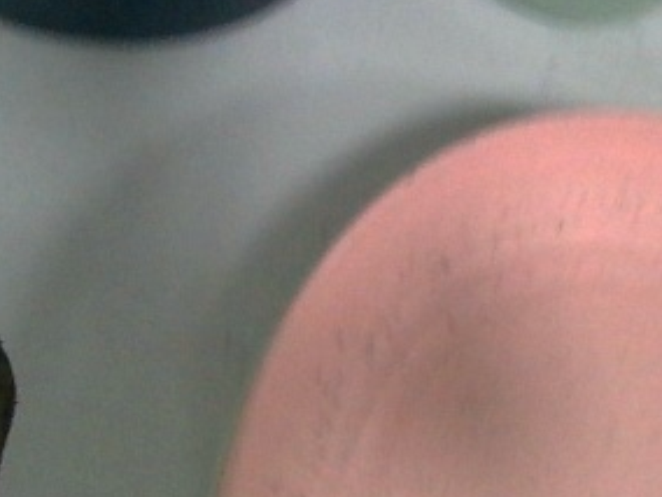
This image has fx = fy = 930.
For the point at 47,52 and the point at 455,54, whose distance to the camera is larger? the point at 455,54
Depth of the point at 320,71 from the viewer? 25.8 cm
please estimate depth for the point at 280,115 24.8 cm
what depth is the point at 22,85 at 22.7 cm
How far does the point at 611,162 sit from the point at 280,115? 8.7 cm
